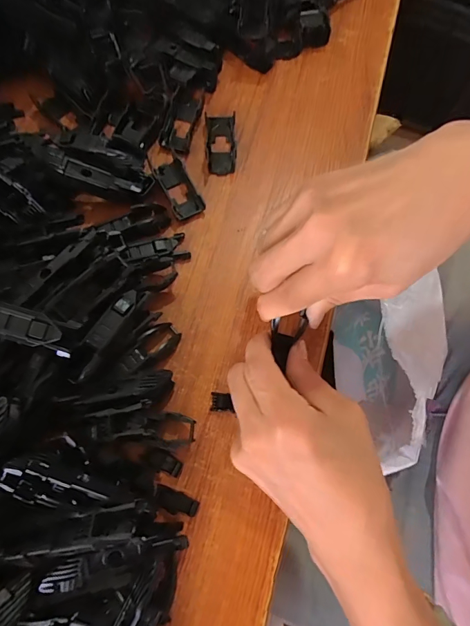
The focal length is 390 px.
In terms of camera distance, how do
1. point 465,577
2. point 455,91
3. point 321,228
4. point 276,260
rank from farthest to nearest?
point 455,91
point 465,577
point 276,260
point 321,228

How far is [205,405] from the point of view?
0.815 ft

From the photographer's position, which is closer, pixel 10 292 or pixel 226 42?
pixel 10 292

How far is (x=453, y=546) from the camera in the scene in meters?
0.29

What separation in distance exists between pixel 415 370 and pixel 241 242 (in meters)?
0.18

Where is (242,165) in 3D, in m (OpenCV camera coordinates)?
(0.006, -0.116, 0.304)

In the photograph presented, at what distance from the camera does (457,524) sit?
0.30 meters

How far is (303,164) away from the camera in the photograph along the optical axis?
0.30 metres

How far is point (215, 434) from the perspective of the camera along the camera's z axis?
0.24 meters

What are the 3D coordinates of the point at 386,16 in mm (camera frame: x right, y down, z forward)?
(140, -275, 359)

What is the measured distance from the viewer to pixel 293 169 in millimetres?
304

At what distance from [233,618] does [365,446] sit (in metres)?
0.12

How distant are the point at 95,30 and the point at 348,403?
318 mm

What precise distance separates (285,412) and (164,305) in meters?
0.12

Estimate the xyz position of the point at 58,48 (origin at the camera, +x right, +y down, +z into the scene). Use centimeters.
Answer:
(-13.1, -19.7, 28.8)

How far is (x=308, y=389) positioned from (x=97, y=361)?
0.12 meters

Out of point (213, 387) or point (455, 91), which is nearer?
point (213, 387)

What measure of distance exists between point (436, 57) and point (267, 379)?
3.075ft

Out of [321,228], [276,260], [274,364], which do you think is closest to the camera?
[321,228]

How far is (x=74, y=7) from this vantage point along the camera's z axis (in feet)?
0.94

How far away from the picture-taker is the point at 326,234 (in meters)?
0.17

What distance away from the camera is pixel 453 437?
0.33 m

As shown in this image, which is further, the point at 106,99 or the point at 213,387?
the point at 106,99
